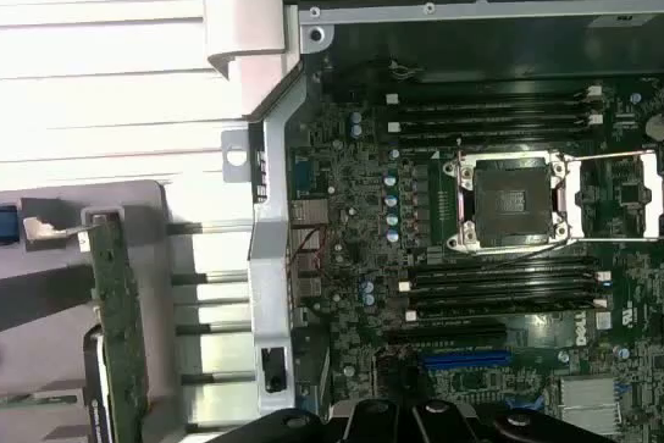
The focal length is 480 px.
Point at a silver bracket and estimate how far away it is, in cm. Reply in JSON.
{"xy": [252, 31], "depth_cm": 20.5}
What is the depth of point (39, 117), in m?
0.368
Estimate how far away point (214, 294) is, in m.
0.377
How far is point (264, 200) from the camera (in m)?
0.223
